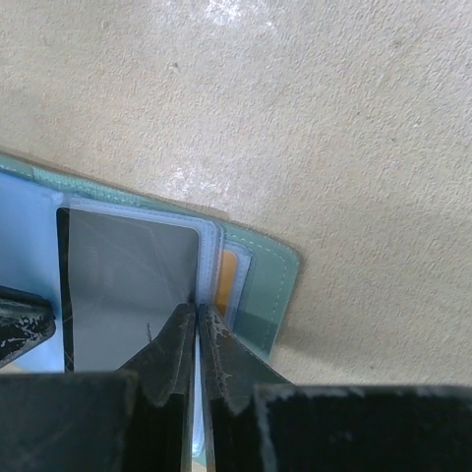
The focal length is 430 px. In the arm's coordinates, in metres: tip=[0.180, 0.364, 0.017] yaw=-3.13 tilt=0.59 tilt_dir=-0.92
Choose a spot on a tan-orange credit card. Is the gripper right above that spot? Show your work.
Tan-orange credit card: at (229, 258)
Spot straight below the gripper: (209, 305)
Offset right in the image ~ 0.008 m
Offset up in the image ~ 0.021 m
Image right, in the arm's axes = (cos(yaw), sin(yaw)) = (cos(-3.13), sin(-3.13)) = (-1.000, -0.012)
Image up, in the arm's axes = (-sin(yaw), cos(yaw)) = (0.012, -1.000)
Move = offset right * image right + offset up * image up = 0.008 * (-1.000, -0.012) + 0.021 * (0.012, -1.000) = (-0.008, -0.021) m
New position = tip + move = (0.180, 0.364) + (-0.008, -0.021) = (0.172, 0.343) m
Length of the move = sqrt((-0.008)**2 + (-0.021)**2) = 0.022 m
Lined up (within 0.02 m)? 0.022 >= 0.02, so no
